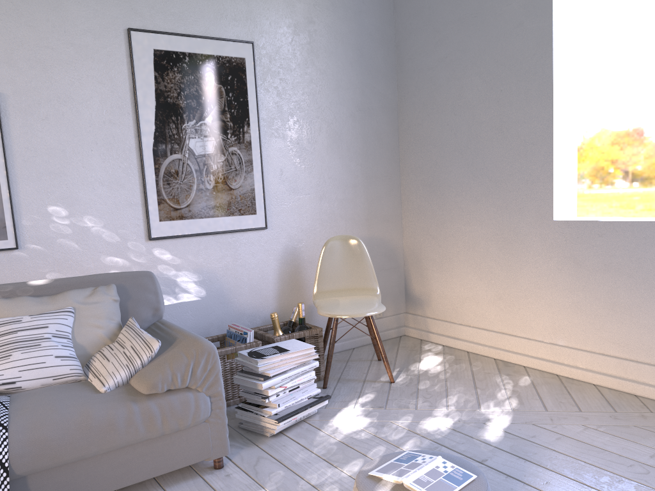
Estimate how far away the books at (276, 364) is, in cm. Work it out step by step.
Endpoints: (236, 362), (318, 358)
Actual size ≈ 34.4 cm
Size in the image = √((318 - 236)² + (362 - 358)²) = 82 px
Focal length ≈ 570 px
Depth = focal length × actual size / size in the image = 570 × 34.4 / 82 = 239.1 cm
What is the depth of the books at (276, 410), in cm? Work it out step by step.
Endpoints: (241, 409), (329, 395)
Actual size ≈ 36.6 cm
Size in the image = √((329 - 241)² + (409 - 395)²) = 89 px
Depth = focal length × actual size / size in the image = 570 × 36.6 / 89 = 234.4 cm
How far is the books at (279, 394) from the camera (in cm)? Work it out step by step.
Endpoints: (241, 396), (316, 386)
Actual size ≈ 31.4 cm
Size in the image = √((316 - 241)² + (396 - 386)²) = 76 px
Depth = focal length × actual size / size in the image = 570 × 31.4 / 76 = 235.5 cm
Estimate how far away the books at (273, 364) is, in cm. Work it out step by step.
Endpoints: (236, 362), (318, 356)
Actual size ≈ 34.0 cm
Size in the image = √((318 - 236)² + (362 - 356)²) = 82 px
Depth = focal length × actual size / size in the image = 570 × 34.0 / 82 = 236.3 cm
